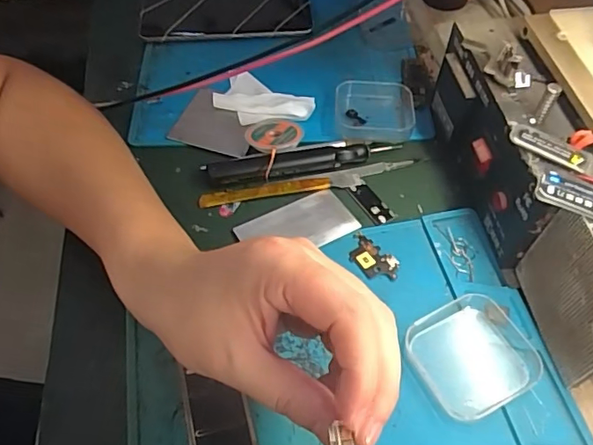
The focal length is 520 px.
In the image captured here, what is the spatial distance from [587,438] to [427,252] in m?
0.140

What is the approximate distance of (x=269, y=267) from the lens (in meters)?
0.213

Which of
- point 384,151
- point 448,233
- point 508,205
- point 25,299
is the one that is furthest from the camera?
point 25,299

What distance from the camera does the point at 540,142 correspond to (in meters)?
0.297

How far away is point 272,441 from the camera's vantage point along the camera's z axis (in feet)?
0.935

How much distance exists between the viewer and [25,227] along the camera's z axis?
129.4 cm

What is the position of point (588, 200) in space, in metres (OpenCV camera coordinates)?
(0.151, -0.011, 0.268)

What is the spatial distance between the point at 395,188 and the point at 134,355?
219 mm

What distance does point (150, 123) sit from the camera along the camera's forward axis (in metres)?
0.430

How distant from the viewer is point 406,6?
20.15 inches

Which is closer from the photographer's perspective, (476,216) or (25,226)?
(476,216)

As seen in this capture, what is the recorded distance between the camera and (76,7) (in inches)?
37.62

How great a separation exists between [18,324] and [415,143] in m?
1.022

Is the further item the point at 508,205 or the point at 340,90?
the point at 340,90

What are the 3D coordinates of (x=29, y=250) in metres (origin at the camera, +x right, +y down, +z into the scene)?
(-0.649, 0.067, 1.261)

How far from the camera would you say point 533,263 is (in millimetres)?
322

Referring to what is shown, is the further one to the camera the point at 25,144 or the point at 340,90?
the point at 340,90

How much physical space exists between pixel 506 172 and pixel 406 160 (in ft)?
0.334

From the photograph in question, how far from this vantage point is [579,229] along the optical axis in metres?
0.273

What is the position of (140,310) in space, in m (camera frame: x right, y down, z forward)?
(-0.077, 0.043, 0.256)

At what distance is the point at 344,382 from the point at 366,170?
0.233m

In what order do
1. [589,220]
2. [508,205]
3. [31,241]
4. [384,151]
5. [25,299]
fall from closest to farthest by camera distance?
[589,220] → [508,205] → [384,151] → [25,299] → [31,241]

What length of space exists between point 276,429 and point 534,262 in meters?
0.185
